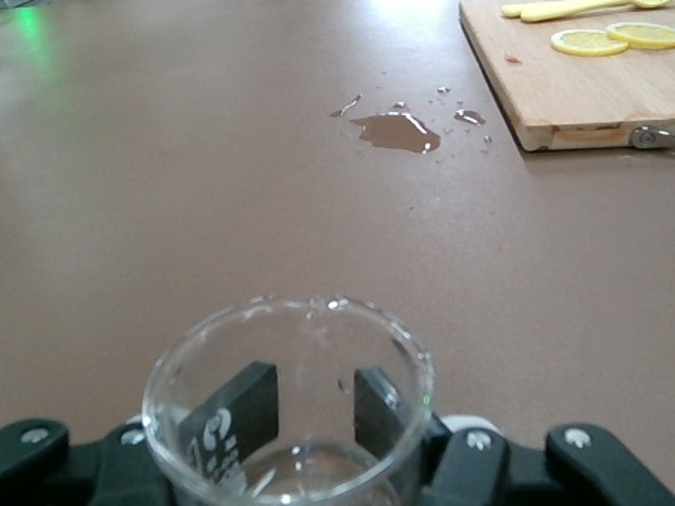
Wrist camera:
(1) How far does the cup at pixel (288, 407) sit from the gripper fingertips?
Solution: 0.5 inches
